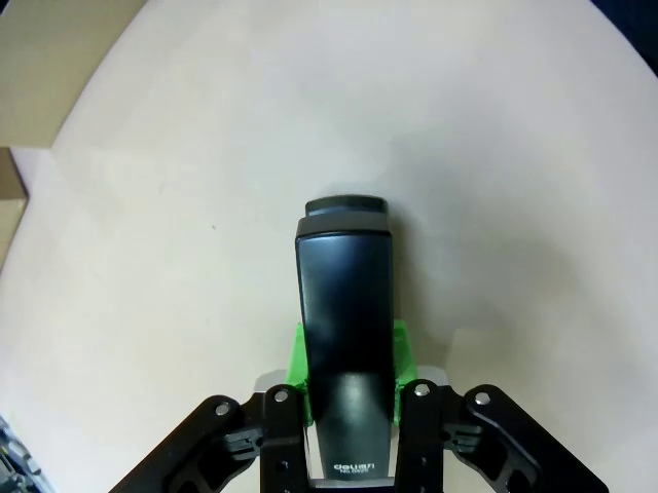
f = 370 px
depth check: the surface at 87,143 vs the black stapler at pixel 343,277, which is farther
the surface at 87,143

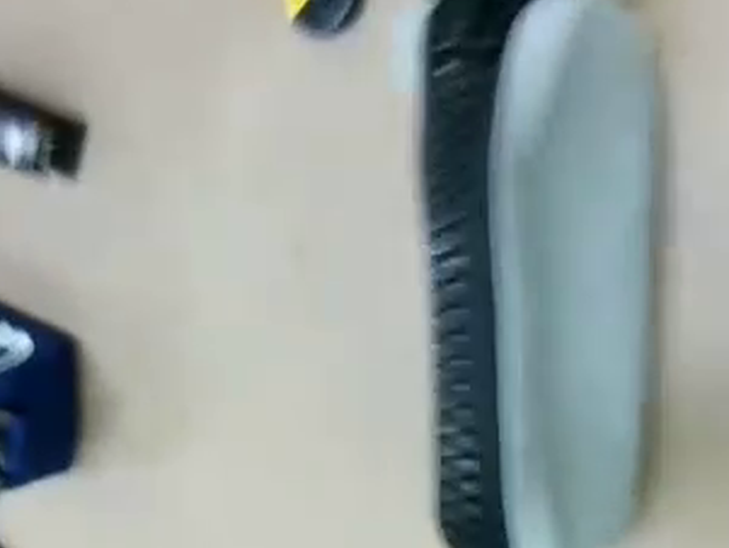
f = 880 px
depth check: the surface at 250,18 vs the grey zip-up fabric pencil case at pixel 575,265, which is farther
the surface at 250,18

